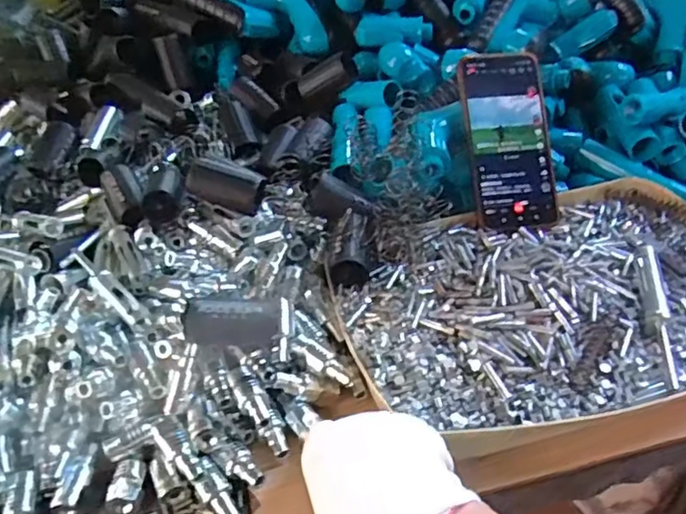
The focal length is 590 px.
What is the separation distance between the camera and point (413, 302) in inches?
17.97

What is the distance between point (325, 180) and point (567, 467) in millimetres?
302

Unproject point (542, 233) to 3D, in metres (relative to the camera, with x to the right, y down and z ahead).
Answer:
(0.184, -0.022, 0.539)

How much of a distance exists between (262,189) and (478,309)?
217 millimetres

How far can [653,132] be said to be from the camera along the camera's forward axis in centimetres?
58.4

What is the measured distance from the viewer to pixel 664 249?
0.497 metres

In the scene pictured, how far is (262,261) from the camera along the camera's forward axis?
1.639 ft

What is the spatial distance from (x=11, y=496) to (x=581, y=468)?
393 mm

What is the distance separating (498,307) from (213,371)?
0.716 ft

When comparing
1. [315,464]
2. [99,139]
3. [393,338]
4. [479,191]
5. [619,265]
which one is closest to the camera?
[315,464]

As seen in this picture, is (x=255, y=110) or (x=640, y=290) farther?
(x=255, y=110)

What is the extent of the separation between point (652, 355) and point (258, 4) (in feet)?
1.917

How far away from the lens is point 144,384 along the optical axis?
437mm

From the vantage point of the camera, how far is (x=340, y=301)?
480mm

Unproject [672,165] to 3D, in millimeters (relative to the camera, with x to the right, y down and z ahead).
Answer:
(337, -94, 597)

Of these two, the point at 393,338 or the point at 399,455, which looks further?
the point at 393,338

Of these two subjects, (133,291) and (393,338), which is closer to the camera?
(393,338)

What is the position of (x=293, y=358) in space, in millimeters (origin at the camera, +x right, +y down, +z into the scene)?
(-37, 77, 447)

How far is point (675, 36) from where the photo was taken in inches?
26.24

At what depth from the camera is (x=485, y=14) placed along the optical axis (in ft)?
2.233

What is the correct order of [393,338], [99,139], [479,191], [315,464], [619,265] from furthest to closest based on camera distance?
[99,139]
[479,191]
[619,265]
[393,338]
[315,464]

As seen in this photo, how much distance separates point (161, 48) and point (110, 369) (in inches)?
16.87

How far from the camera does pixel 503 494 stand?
1.329ft
